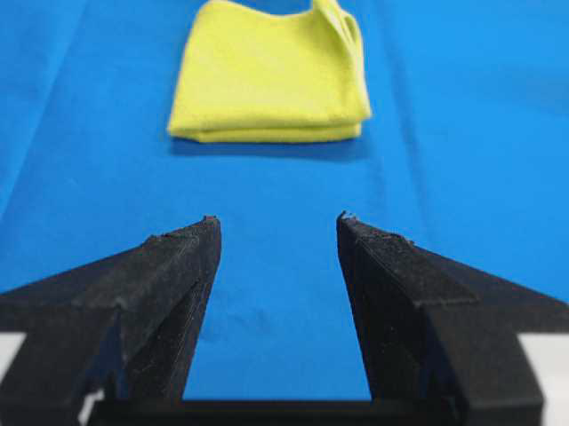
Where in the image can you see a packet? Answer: This photo doesn't show any packet.
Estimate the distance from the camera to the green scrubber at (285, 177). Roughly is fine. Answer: I don't see a green scrubber.
